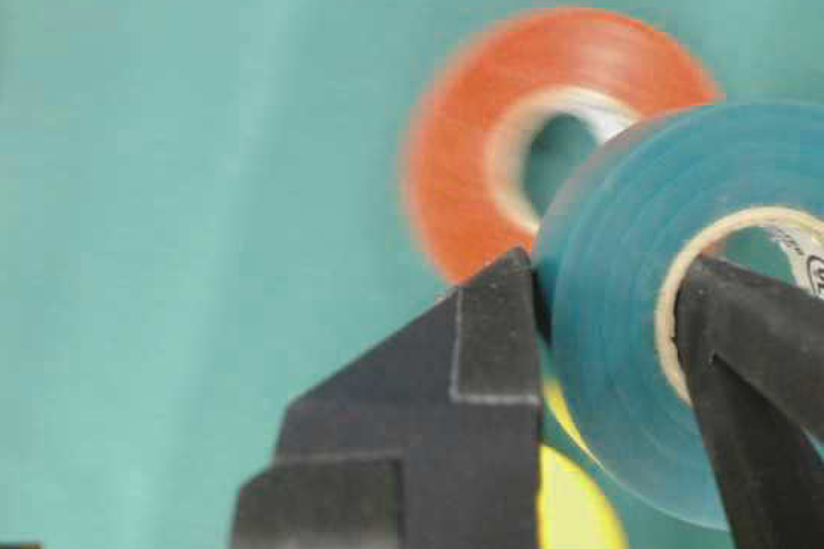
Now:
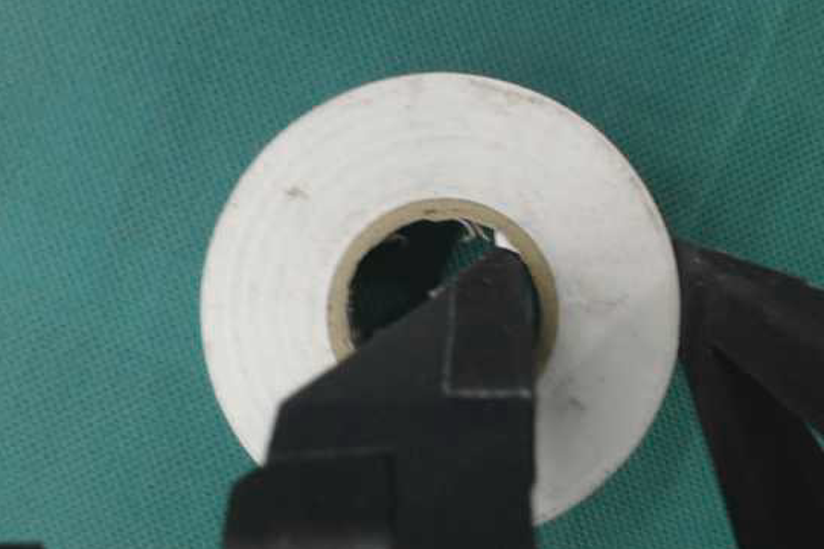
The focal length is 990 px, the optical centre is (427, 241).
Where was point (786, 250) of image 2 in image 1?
out of view
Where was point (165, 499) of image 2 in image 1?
out of view
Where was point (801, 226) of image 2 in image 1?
out of view
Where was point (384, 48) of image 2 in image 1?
out of view
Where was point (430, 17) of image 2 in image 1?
out of view
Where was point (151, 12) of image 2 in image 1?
out of view
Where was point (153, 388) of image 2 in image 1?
out of view
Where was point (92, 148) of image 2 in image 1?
out of view
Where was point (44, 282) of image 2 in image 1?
out of view
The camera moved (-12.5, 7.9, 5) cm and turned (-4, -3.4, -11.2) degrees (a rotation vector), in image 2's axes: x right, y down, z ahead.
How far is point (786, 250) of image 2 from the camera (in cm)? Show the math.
Same point in image 1: out of view, so can't triangulate
Depth by eye ≈ 18.7 cm
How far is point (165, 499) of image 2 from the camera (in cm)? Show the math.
Same point in image 1: out of view, so can't triangulate
Depth by eye ≈ 17.9 cm
